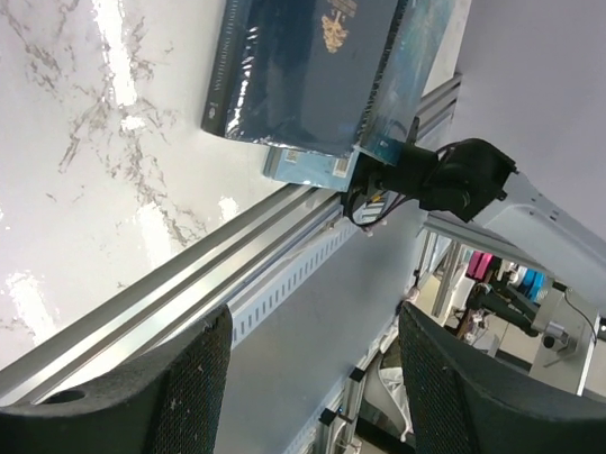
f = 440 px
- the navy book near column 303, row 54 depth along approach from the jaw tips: 21.0 centimeters
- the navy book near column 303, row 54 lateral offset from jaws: left: 0.8 centimeters
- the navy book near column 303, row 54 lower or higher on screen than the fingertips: higher
